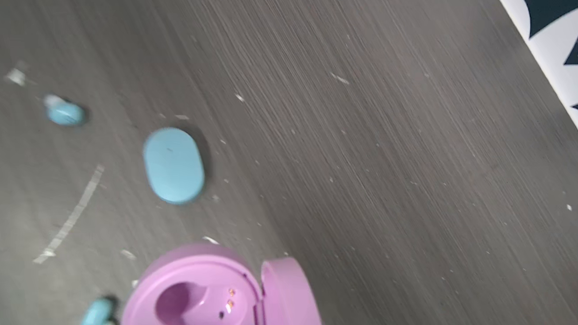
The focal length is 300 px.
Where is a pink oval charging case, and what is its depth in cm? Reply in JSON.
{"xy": [198, 302], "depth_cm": 9.8}
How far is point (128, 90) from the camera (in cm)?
25.9
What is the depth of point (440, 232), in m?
0.326
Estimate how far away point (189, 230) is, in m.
0.249
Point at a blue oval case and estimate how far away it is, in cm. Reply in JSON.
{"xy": [172, 155], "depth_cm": 23.4}
